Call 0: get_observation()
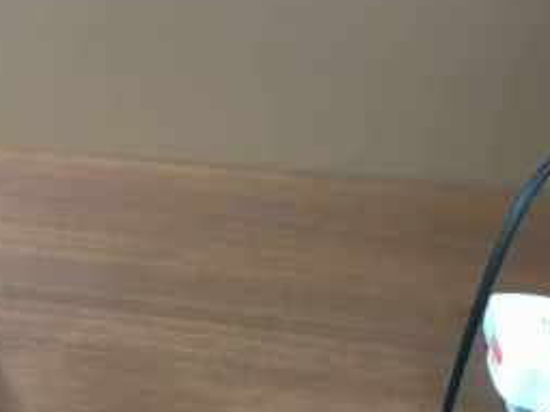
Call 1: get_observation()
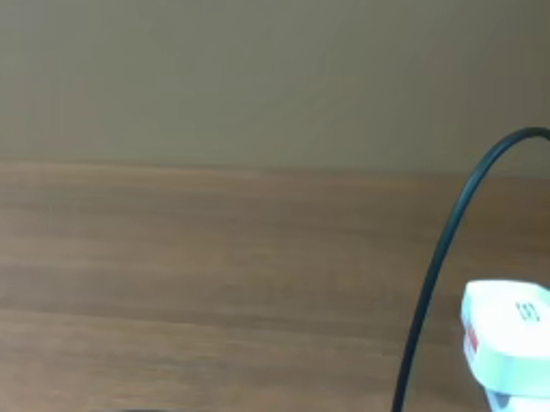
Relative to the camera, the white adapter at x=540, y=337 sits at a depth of 0.347 m.
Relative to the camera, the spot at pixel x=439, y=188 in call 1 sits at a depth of 0.626 m.
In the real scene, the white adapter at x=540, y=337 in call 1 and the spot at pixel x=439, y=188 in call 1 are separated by 0.290 m, point to point.
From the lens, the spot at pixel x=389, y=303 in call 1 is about 0.465 m away.
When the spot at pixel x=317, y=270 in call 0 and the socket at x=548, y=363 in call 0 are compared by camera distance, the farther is the spot at pixel x=317, y=270 in call 0.
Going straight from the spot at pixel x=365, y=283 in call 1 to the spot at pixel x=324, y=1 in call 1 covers 0.246 m.
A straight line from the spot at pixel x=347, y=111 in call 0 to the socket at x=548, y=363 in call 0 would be 0.330 m long.
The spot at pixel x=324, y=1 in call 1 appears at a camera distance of 0.583 m.
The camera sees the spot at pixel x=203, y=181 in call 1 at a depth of 0.619 m.
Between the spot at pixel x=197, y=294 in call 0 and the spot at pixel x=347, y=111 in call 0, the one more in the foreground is the spot at pixel x=197, y=294 in call 0.
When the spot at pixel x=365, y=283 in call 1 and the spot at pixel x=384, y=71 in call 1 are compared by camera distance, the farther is the spot at pixel x=384, y=71 in call 1.
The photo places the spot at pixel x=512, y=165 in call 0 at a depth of 0.643 m.
